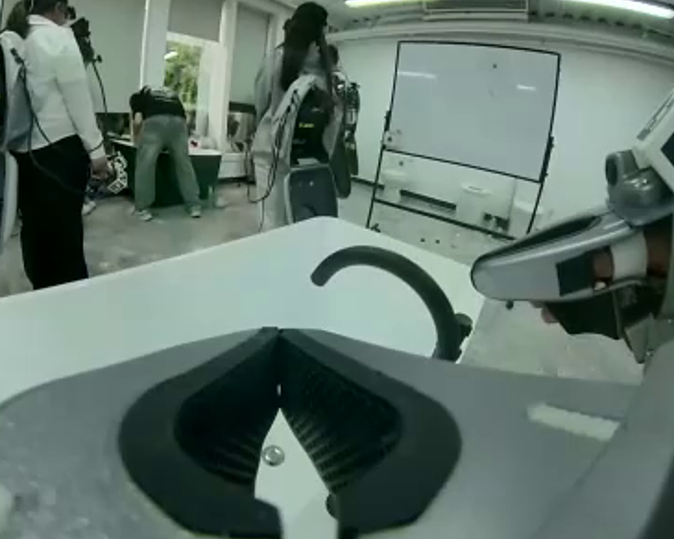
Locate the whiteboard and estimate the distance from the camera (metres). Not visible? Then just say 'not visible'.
x=471, y=126, 1.79 metres

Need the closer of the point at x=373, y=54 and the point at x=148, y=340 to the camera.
the point at x=148, y=340

